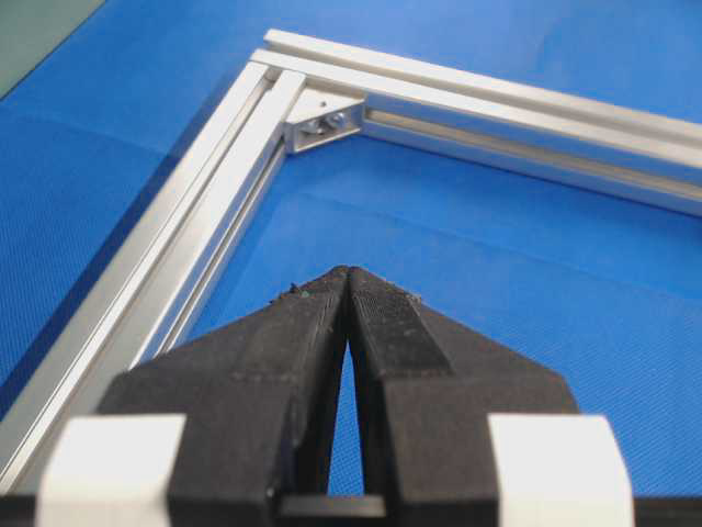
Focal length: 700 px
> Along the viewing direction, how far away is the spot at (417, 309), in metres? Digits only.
0.115
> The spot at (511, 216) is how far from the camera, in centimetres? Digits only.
31.5
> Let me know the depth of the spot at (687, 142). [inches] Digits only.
12.4
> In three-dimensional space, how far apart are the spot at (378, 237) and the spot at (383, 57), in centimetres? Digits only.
10.0
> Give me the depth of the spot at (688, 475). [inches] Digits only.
9.4
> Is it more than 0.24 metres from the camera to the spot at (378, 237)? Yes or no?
Yes.
